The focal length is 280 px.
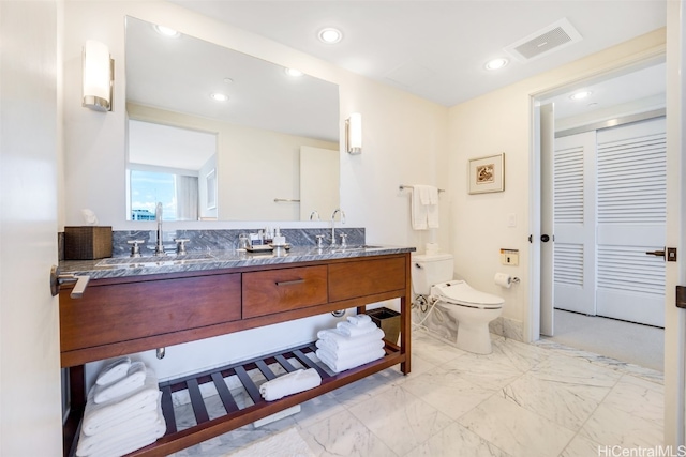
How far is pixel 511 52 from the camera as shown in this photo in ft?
6.63

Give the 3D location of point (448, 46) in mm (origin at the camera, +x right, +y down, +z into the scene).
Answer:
(726, -1254, 1953)

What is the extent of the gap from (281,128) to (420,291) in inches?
66.9

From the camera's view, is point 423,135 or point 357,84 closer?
point 357,84

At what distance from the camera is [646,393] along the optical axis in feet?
5.36

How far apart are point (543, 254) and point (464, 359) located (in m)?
1.24

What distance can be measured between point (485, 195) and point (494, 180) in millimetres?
161

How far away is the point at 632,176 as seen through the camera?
2771 millimetres

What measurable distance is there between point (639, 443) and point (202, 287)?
79.8 inches

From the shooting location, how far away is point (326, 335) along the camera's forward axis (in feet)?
5.78

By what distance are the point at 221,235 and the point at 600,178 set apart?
3681mm

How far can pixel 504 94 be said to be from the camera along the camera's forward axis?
2494 millimetres

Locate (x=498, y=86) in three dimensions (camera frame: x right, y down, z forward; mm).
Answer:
(1365, -1248, 2484)

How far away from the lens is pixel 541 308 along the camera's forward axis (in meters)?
2.53

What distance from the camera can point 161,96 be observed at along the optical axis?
5.24 feet

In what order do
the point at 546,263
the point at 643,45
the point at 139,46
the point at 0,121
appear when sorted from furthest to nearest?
the point at 546,263 > the point at 643,45 > the point at 139,46 > the point at 0,121

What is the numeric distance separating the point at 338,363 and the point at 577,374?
63.0 inches

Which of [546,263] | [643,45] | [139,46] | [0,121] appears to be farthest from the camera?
[546,263]

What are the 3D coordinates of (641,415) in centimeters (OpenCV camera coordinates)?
(153, 96, 145)

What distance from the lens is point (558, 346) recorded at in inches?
90.3

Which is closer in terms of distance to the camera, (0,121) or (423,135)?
(0,121)

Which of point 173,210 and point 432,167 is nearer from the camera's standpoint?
point 173,210

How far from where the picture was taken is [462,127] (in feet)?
9.24
